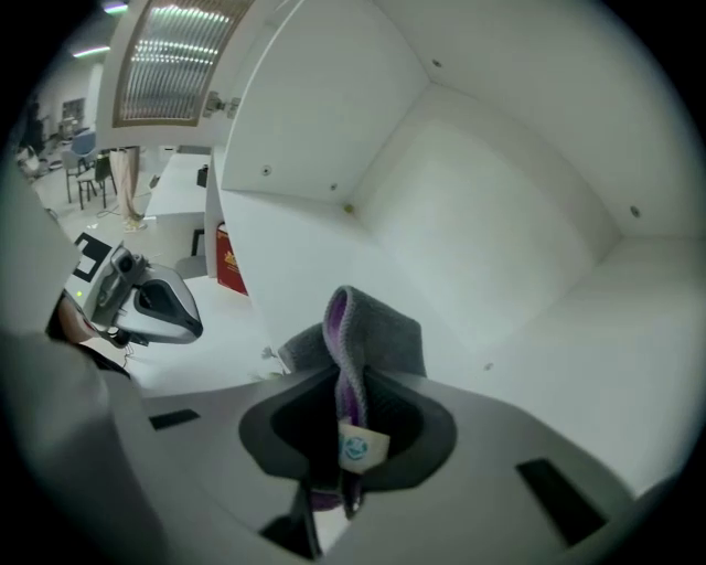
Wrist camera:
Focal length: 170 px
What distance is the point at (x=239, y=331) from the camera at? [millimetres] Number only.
524
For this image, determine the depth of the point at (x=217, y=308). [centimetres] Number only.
52
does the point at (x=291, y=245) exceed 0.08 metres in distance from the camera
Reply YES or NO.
YES
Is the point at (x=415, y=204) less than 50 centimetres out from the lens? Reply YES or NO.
YES
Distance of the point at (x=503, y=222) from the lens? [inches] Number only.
7
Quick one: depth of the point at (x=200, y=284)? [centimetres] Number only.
52
